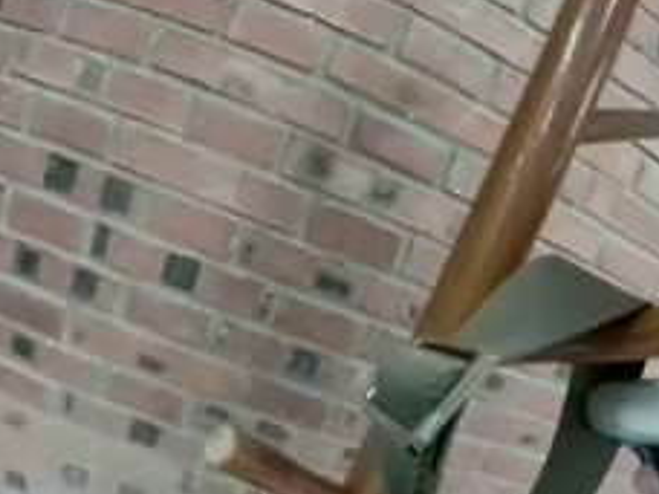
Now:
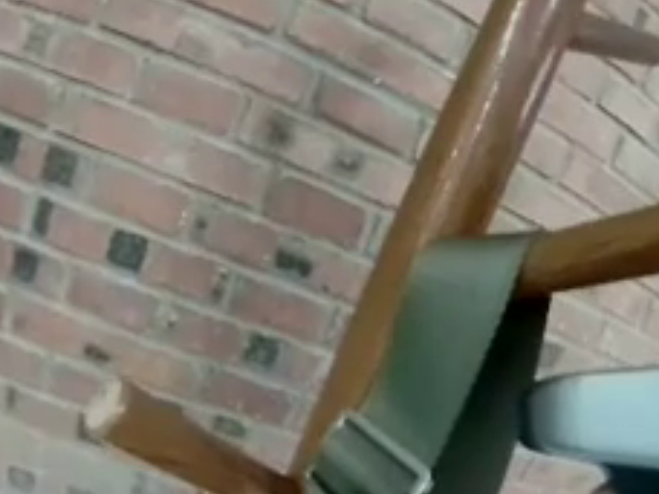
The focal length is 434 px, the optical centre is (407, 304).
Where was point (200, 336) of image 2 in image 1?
[248, 349]
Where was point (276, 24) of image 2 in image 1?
[316, 64]
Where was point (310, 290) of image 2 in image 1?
[348, 308]
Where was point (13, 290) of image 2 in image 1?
[71, 306]
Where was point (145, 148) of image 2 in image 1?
[197, 180]
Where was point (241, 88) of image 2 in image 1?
[285, 124]
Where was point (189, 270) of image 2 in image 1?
[237, 290]
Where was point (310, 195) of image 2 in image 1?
[349, 222]
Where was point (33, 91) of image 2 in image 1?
[88, 125]
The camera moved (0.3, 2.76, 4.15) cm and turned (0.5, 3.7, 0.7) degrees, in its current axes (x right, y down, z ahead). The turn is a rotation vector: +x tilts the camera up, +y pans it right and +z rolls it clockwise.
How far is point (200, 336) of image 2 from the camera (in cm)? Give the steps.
Match in image 1: (248, 349)
Lens distortion: too large to triangulate
Depth by eye ≈ 46.5 cm
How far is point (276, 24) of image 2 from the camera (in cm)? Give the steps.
Match in image 1: (316, 64)
Lens distortion: too large to triangulate
Depth by eye ≈ 39.1 cm
